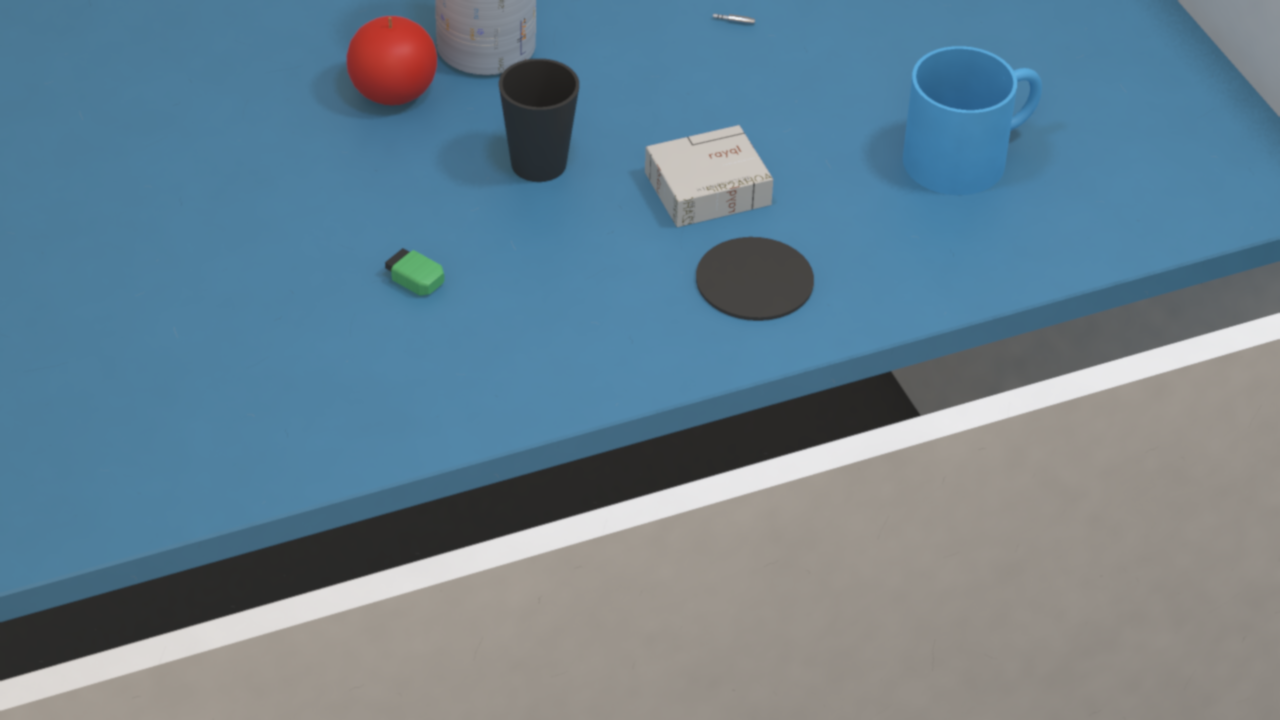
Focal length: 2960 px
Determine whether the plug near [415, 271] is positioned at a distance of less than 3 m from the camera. yes
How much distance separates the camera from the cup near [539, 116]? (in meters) 2.36 m
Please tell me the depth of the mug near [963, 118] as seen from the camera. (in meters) 2.36 m
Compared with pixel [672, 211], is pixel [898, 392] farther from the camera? yes
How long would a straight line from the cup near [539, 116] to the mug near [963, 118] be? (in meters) 0.34 m
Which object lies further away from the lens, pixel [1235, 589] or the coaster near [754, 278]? the coaster near [754, 278]
